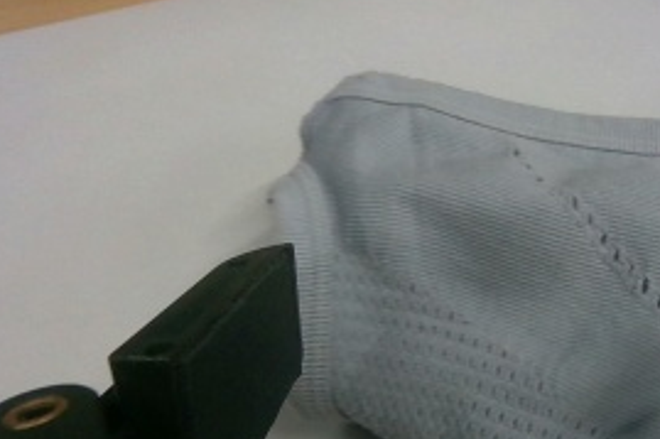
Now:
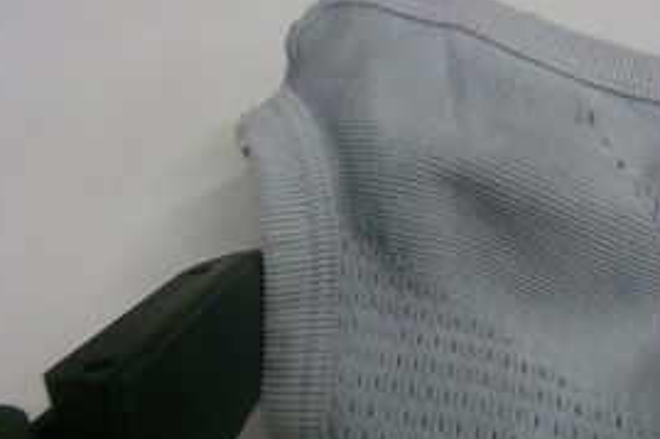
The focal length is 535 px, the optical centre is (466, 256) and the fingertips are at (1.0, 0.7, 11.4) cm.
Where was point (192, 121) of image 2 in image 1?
[232, 188]
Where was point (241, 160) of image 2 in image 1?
[271, 216]
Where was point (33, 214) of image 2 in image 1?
[113, 265]
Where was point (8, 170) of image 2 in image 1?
[94, 233]
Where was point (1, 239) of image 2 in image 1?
[91, 284]
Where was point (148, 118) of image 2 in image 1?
[198, 188]
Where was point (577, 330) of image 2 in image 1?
[524, 310]
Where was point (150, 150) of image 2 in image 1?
[201, 212]
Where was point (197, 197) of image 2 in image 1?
[237, 243]
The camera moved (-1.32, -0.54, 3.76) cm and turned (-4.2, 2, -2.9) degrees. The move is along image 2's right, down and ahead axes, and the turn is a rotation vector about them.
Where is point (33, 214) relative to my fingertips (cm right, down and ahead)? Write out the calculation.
Match in image 1: (113, 265)
Lens distortion: small
With the camera's turn undone = (113, 265) rotated by (4.2, -2, 2.9) degrees = (86, 207)
Parallax in x = 86 - 33 = 53 px
Pixels from centre = 86 - 466 = -380 px
Depth = (focal length · move right - pixels from centre · move ahead) / parallax = (535 · (-1.32) - (-380) · 3.76) / 53 = (-706.2 - (-1428.8)) / 53 = 722.6 / 53 = 13.6 cm
Right of the camera = (x - centre x) · depth / focal length = (33 - 466) · 13.6 / 535 = -11.0 cm
Down from the camera = (y - centre y) · depth / focal length = (214 - 256) · 13.6 / 535 = -1.1 cm
From the fingertips = (right, down, depth) - fingertips = (-11.0, -1.1, 13.6) - (1.0, 0.7, 11.4) = (-12.0, -1.8, 2.2) cm
Is that point where the fingertips would close? no
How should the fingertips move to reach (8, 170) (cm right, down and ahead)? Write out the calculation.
Match in image 1: (94, 233)
Lens distortion: small
With the camera's turn undone = (94, 233) rotated by (4.2, -2, 2.9) degrees = (65, 172)
Parallax in x = 65 - 8 = 57 px
Pixels from centre = 65 - 466 = -401 px
Depth = (focal length · move right - pixels from centre · move ahead) / parallax = (535 · (-1.32) - (-401) · 3.76) / 57 = (-706.2 - (-1507.76)) / 57 = 801.56 / 57 = 14.1 cm
Right of the camera = (x - centre x) · depth / focal length = (8 - 466) · 14.1 / 535 = -12.1 cm
Down from the camera = (y - centre y) · depth / focal length = (170 - 256) · 14.1 / 535 = -2.3 cm
From the fingertips = (right, down, depth) - fingertips = (-12.1, -2.3, 14.1) - (1.0, 0.7, 11.4) = (-13.1, -3.0, 2.7) cm
Is that point where the fingertips would close? no
